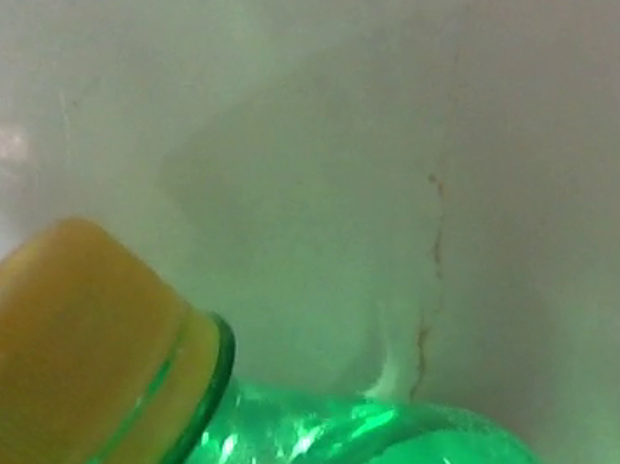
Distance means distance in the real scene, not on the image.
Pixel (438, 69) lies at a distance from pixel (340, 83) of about 11 millimetres.
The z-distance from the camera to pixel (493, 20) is 78 millimetres.
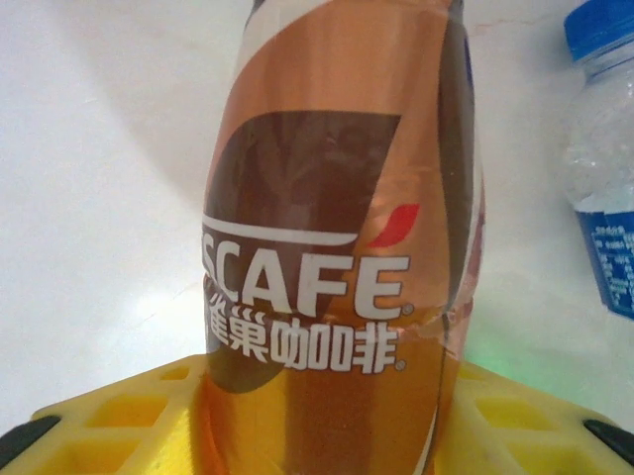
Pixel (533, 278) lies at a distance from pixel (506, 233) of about 26 millimetres.
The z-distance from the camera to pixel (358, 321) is 59 millimetres.
